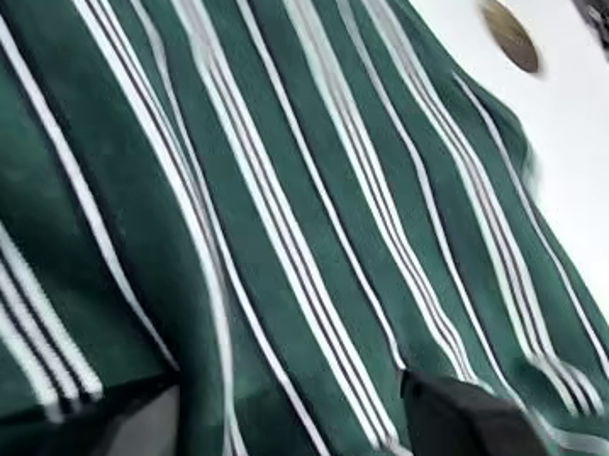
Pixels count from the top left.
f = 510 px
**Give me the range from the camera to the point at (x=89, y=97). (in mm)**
~109mm

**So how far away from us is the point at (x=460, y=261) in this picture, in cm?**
~18cm

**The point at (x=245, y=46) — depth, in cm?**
~17cm

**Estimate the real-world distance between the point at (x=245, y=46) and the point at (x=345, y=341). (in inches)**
~4in

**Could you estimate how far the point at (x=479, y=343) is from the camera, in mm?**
~166mm

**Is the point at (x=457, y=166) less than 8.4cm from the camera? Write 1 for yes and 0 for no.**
0

